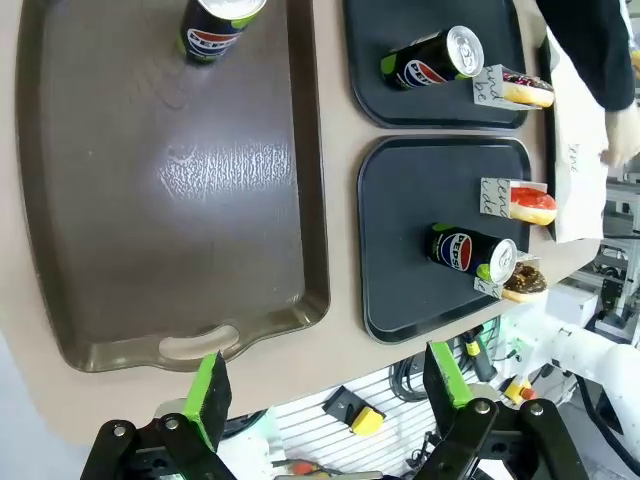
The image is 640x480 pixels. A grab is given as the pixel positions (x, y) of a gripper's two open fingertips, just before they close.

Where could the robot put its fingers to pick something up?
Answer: [[433, 22], [455, 90]]

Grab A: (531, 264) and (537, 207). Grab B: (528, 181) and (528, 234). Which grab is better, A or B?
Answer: B

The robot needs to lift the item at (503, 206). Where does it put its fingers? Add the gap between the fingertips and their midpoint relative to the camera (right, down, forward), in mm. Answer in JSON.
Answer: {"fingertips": [[528, 235], [537, 177]], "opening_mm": 83, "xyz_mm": [304, -54, 453]}

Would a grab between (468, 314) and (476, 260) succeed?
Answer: No

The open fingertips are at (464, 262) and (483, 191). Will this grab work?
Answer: No

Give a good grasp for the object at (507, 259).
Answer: [[475, 285], [493, 226]]

